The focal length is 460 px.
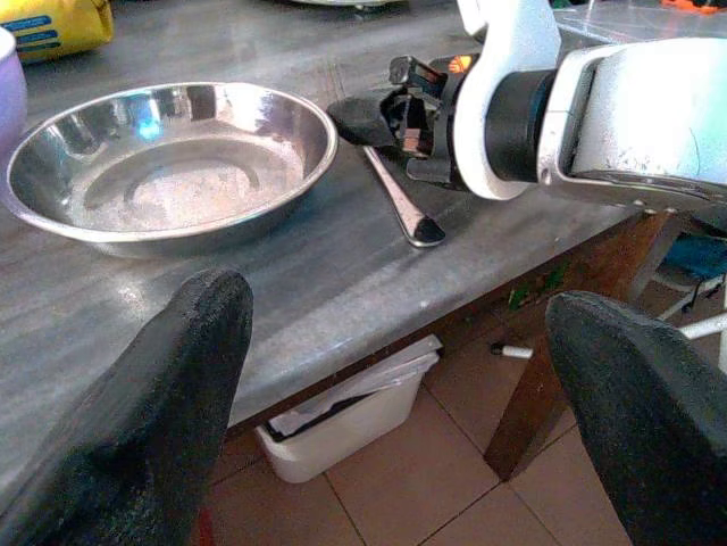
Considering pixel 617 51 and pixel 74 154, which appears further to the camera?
pixel 74 154

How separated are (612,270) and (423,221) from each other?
13.57 inches

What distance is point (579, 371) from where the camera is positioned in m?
0.09

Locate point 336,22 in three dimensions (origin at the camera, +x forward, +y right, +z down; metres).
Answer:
(0.487, -0.033, -0.264)

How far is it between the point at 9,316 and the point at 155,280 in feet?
0.18

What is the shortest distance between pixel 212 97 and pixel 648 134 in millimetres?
236

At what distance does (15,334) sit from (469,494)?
819 mm

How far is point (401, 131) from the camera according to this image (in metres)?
0.23

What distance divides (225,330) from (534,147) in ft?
0.49

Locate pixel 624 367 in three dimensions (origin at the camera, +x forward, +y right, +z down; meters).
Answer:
(0.075, 0.042, 0.016)

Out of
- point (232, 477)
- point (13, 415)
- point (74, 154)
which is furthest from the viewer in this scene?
point (232, 477)

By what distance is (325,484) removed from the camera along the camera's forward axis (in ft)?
2.74

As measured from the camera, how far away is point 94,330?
0.18 m

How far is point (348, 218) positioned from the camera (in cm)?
23.5

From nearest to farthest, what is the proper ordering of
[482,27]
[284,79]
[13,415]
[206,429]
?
[206,429] < [13,415] < [482,27] < [284,79]

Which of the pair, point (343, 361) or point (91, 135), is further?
point (91, 135)

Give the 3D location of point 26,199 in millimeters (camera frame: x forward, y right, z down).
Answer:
(209, -156, -33)

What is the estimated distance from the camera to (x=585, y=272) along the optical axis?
51.5 centimetres

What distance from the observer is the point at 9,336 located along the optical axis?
17.8 centimetres

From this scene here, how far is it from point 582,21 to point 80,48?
520 mm

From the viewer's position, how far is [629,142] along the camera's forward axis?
0.500ft

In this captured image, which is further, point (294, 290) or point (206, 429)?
point (294, 290)

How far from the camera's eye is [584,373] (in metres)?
0.09
